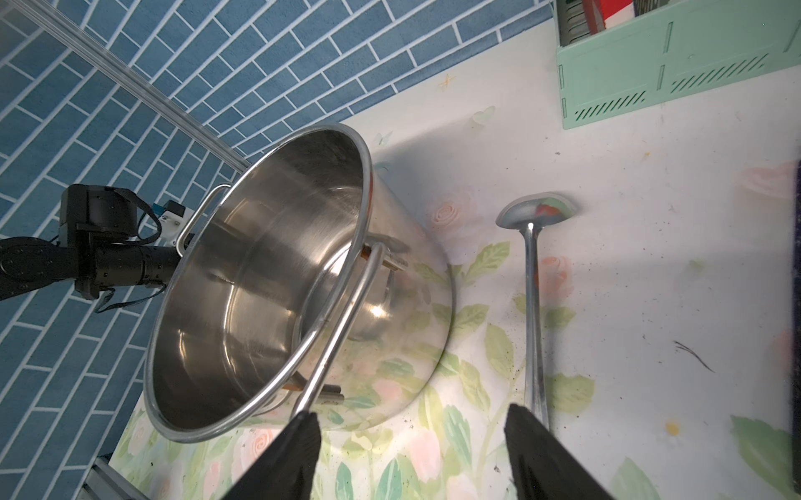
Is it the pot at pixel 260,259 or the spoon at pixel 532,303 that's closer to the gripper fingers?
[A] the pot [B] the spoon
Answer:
[B] the spoon
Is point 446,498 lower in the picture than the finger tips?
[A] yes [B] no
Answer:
[A] yes
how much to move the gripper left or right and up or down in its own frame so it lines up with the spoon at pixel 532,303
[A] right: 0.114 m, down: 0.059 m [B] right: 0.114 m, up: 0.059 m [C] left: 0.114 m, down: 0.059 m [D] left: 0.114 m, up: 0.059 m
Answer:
[A] right: 0.114 m, down: 0.059 m
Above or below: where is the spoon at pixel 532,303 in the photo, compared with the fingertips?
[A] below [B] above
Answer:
[B] above
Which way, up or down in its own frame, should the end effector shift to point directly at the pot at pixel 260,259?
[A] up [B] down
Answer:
[B] down
